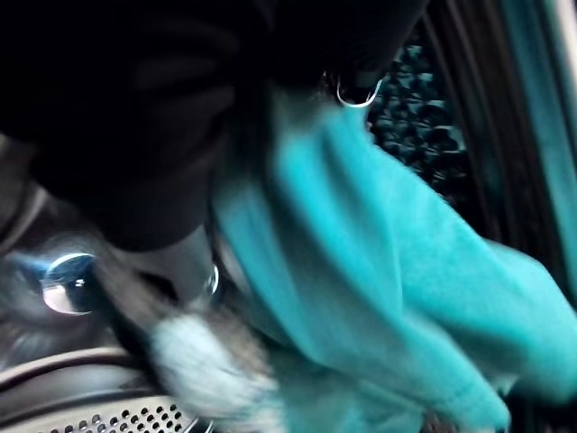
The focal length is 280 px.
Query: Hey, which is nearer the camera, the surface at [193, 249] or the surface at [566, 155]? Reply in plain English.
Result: The surface at [193, 249] sits closer.
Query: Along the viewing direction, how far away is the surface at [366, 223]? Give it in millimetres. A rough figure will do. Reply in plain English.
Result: 78 millimetres or so.
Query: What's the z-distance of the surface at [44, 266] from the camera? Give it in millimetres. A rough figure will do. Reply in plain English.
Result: It's about 138 millimetres away.
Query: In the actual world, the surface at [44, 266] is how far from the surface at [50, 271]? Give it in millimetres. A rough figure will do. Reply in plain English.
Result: That's roughly 4 millimetres.
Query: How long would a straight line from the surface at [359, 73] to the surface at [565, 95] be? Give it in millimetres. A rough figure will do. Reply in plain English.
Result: Just about 127 millimetres.
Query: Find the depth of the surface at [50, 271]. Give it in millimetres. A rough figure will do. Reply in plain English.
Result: It's roughly 138 millimetres from the lens.
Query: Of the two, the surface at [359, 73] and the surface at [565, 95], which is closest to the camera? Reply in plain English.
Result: The surface at [359, 73], I think.
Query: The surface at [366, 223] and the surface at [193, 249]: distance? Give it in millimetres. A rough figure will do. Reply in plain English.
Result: Roughly 52 millimetres.
